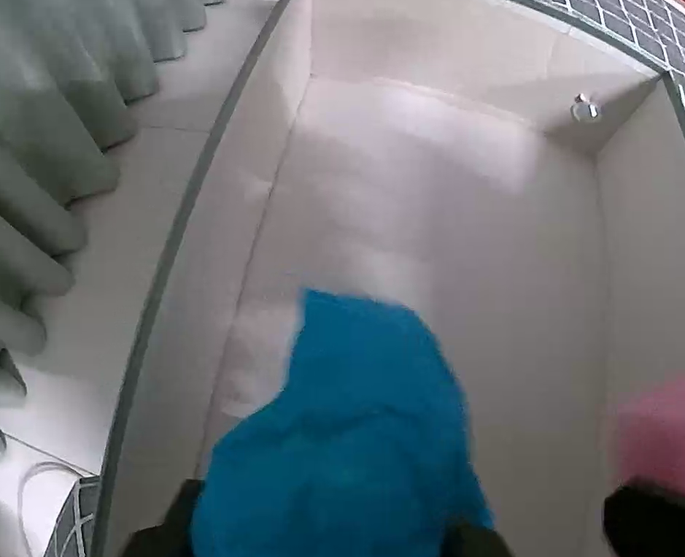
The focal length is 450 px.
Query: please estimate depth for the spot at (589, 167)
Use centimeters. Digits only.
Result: 26.6
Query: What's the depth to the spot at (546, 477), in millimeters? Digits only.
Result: 187
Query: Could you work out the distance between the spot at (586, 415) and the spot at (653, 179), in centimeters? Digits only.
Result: 13.3
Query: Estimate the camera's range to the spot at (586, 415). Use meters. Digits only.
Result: 0.203
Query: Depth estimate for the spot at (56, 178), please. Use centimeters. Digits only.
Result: 71.2
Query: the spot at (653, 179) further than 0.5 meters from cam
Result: no
